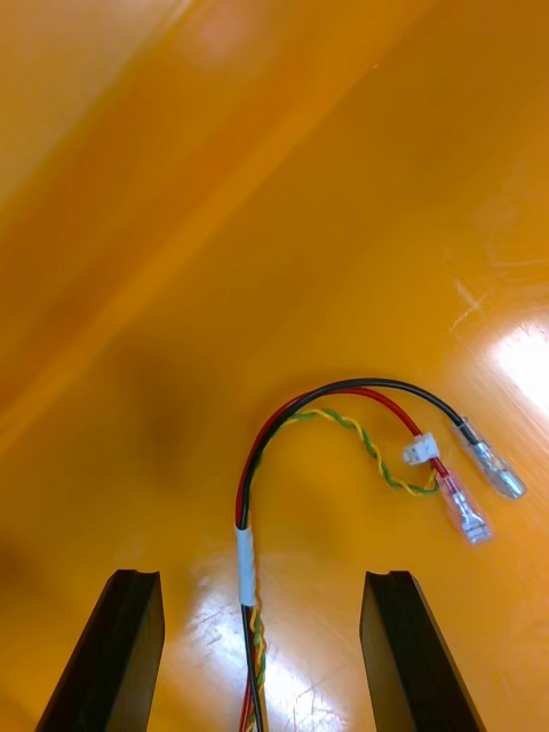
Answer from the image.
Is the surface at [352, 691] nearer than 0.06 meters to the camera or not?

no

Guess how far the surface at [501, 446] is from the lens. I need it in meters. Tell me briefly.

0.114 meters from the camera.

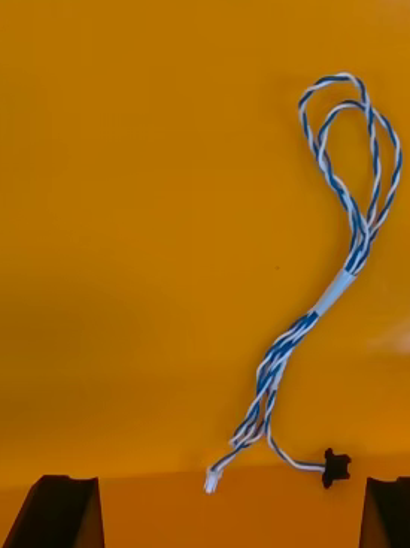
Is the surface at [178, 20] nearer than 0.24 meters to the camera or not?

yes

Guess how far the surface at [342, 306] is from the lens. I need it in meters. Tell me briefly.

0.214 meters from the camera.

